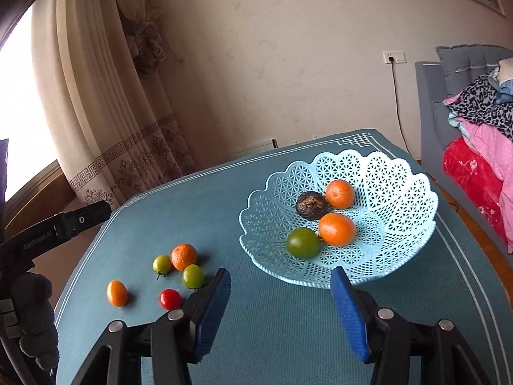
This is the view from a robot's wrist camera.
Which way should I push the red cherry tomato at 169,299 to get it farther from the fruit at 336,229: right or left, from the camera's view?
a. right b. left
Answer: b. left
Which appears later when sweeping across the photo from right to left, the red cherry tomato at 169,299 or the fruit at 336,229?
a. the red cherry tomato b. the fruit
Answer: a. the red cherry tomato
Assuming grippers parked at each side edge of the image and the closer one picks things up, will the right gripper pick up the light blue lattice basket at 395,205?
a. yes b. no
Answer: a. yes
